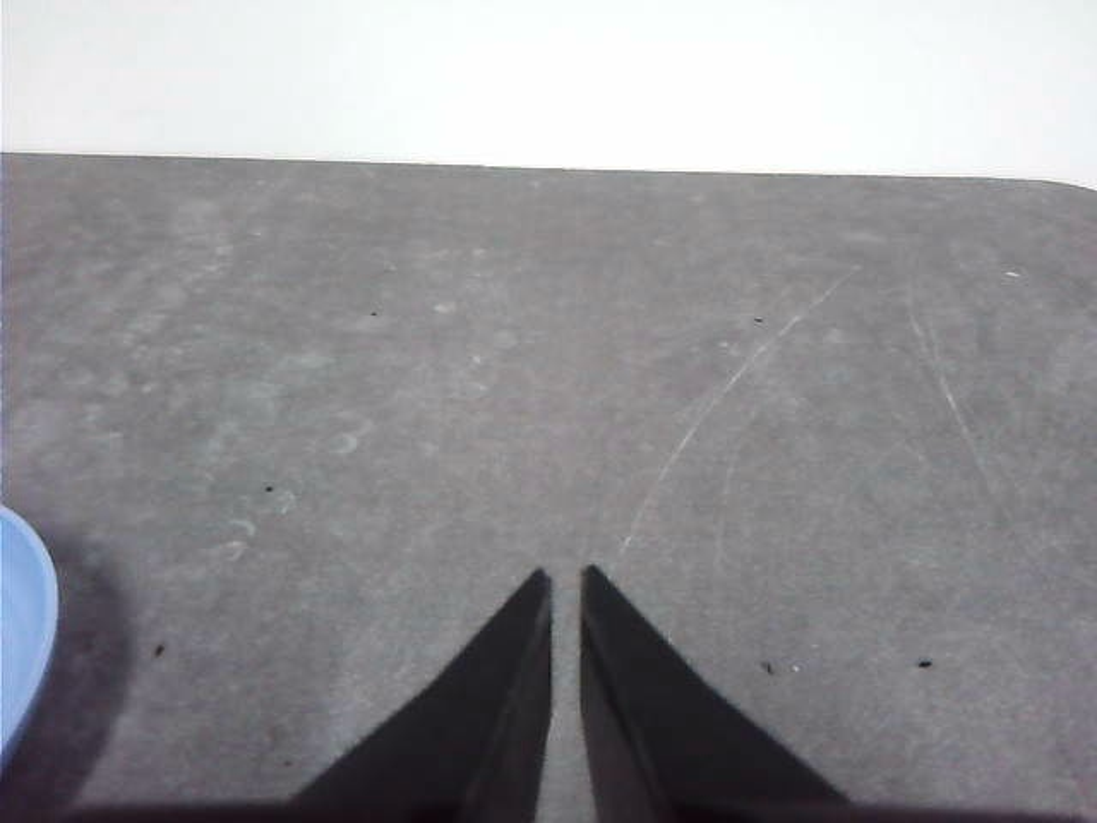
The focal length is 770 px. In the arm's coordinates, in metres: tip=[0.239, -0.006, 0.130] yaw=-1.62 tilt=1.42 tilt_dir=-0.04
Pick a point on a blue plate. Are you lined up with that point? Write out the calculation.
Blue plate: at (28, 582)
Going straight down, the gripper lands: below the image
Gap right in the image ≈ -0.170 m
Gap up in the image ≈ 0.091 m
Image right, in the arm's axes = (cos(yaw), sin(yaw)) = (cos(-1.62), sin(-1.62)) = (-0.049, -0.999)
Image up, in the arm's axes = (-sin(yaw), cos(yaw)) = (0.999, -0.049)
Move = gap right × image right + gap up × image up = -0.170 × (-0.049, -0.999) + 0.091 × (0.999, -0.049) = (0.099, 0.165) m
Target = tip + move = (0.239, -0.006) + (0.099, 0.165) = (0.338, 0.159) m
Length of the move = √(0.099² + 0.165²) = 0.192 m
Lined up (within 0.02 m)? 0.192 ≥ 0.02, so no
